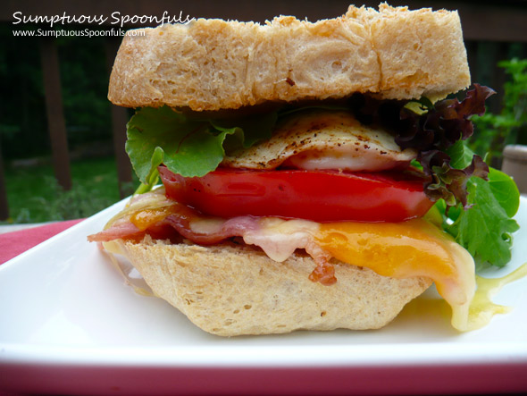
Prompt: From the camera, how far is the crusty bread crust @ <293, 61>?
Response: ~7.3in

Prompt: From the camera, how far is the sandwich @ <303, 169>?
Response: ~7.5in

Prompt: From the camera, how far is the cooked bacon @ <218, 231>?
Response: ~7.6in

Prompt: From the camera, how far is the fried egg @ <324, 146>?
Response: ~7.3in

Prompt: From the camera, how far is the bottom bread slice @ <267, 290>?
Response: ~7.5in

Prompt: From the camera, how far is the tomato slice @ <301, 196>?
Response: ~7.5in

